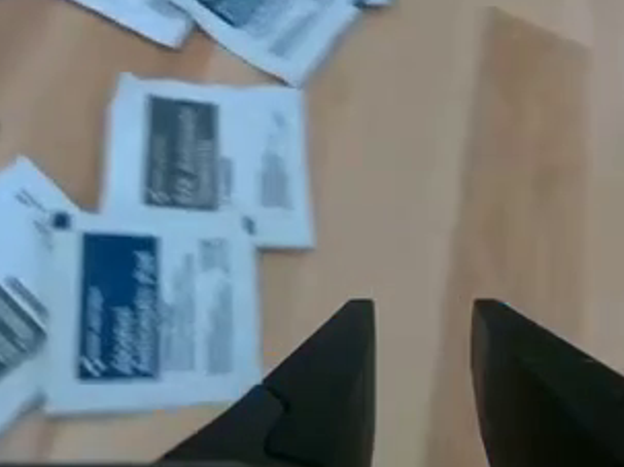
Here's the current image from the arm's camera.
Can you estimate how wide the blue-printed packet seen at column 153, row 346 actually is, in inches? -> ~1.9 inches
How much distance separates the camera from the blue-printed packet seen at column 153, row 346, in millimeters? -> ~160 millimeters
